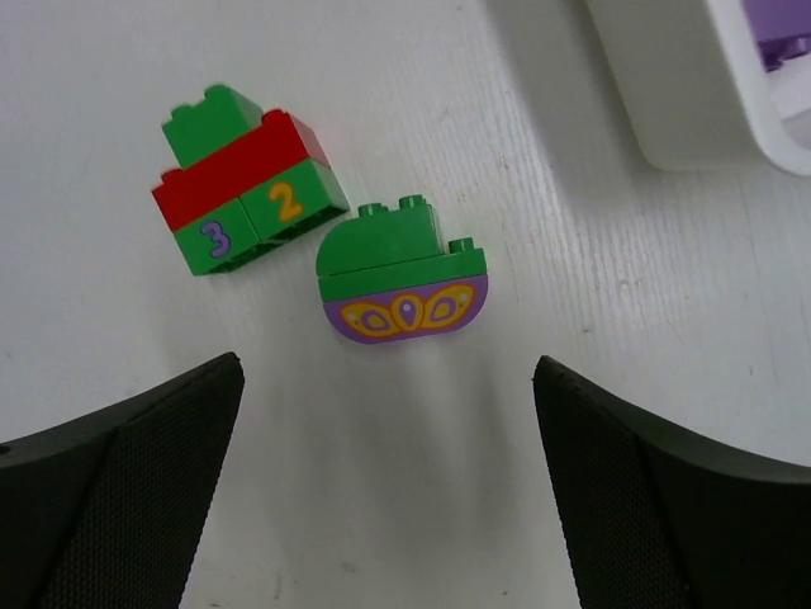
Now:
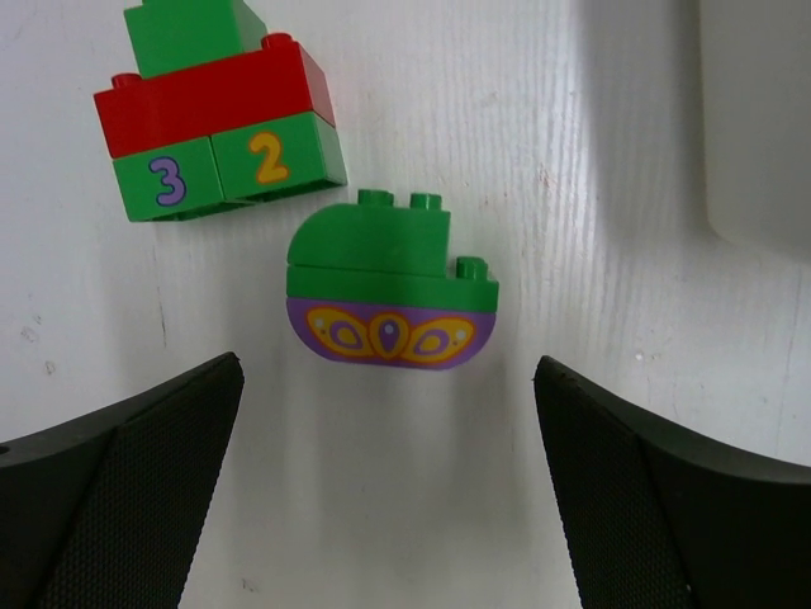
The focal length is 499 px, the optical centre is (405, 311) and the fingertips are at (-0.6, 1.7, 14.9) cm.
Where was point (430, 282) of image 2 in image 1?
[429, 262]
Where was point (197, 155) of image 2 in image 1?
[232, 213]
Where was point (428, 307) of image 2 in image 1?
[433, 282]
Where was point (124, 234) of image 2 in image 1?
[189, 293]
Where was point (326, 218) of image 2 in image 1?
[338, 234]
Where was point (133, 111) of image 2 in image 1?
[181, 194]
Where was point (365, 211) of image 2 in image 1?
[366, 220]
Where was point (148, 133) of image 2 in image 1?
[194, 207]
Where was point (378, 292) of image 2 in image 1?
[391, 280]
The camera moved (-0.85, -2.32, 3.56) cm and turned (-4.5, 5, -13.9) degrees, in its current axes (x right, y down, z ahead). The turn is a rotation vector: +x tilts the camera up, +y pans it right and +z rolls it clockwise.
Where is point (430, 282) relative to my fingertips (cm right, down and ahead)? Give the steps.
Same point in image 1: (429, 262)
Lens distortion: small
With the camera's turn undone = (429, 262) rotated by (4.5, -5, 13.9) degrees = (402, 225)
Parallax in y = 225 - 282 = -57 px
Pixels from centre = 225 - 311 = -86 px
Depth = (focal length · move down - pixels from centre · move ahead) / parallax = (499 · (-2.32) - (-86) · 3.56) / (-57) = (-1157.68 - (-306.16)) / (-57) = -851.52 / (-57) = 14.9 cm
Right of the camera = (x - centre x) · depth / focal length = (430 - 405) · 14.9 / 499 = 0.7 cm
Down from the camera = (y - centre y) · depth / focal length = (282 - 311) · 14.9 / 499 = -0.9 cm
Offset = (right, down, depth) - fingertips = (0.7, -0.9, 14.9) - (-0.6, 1.7, 14.9) = (1.3, -2.6, 0.0) cm
Would closing now pinch that exact spot? no
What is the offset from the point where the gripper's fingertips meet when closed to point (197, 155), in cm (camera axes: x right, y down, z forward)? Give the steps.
Same point in image 1: (232, 213)
Lens distortion: small
With the camera's turn undone = (232, 213) rotated by (4.5, -5, 13.9) degrees = (213, 121)
Parallax in y = 121 - 155 = -34 px
Pixels from centre = 121 - 311 = -190 px
Depth = (focal length · move down - pixels from centre · move ahead) / parallax = (499 · (-2.32) - (-190) · 3.56) / (-34) = (-1157.68 - (-676.4)) / (-34) = -481.28 / (-34) = 14.2 cm
Right of the camera = (x - centre x) · depth / focal length = (197 - 405) · 14.2 / 499 = -5.9 cm
Down from the camera = (y - centre y) · depth / focal length = (155 - 311) · 14.2 / 499 = -4.4 cm
Offset = (right, down, depth) - fingertips = (-5.9, -4.4, 14.2) - (-0.6, 1.7, 14.9) = (-5.3, -6.1, -0.7) cm
Would closing now pinch that exact spot? no
